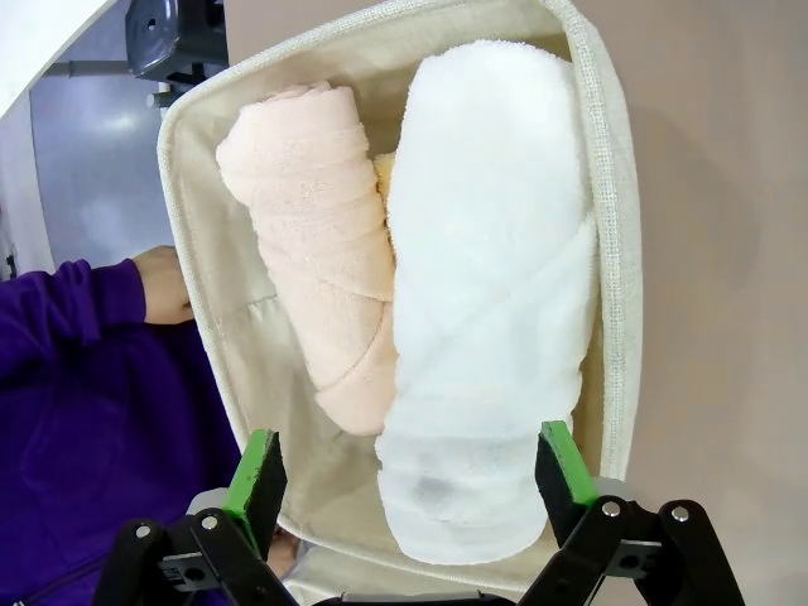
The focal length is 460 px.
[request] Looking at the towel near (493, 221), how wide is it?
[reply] The real width of the towel near (493, 221) is roughly 2.7in.
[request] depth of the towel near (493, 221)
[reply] The z-distance from the camera to the towel near (493, 221) is 5.5in.
